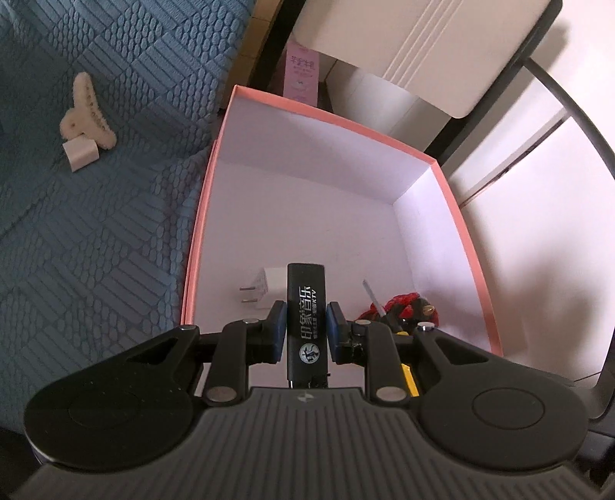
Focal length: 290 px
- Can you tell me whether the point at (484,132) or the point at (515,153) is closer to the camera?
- the point at (515,153)
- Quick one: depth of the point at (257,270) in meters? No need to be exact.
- 0.31 meters
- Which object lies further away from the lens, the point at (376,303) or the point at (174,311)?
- the point at (376,303)
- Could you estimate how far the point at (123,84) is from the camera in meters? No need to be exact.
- 0.25 meters
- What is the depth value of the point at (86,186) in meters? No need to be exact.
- 0.26 meters
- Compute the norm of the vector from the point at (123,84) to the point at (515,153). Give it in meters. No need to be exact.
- 0.58 meters
